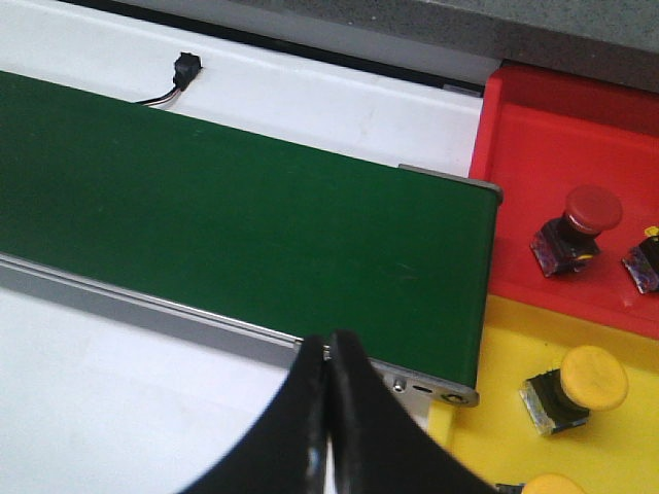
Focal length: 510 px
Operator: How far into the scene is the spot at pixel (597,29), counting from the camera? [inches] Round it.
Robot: That's 17 in.
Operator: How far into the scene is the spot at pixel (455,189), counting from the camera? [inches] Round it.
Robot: That's 14 in.
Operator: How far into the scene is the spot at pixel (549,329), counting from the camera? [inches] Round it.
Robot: That's 15 in.
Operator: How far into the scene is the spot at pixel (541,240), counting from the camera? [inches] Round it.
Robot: That's 16 in.
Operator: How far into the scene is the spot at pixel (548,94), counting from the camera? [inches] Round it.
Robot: That's 19 in.
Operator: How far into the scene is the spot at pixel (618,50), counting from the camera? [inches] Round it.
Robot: That's 17 in.
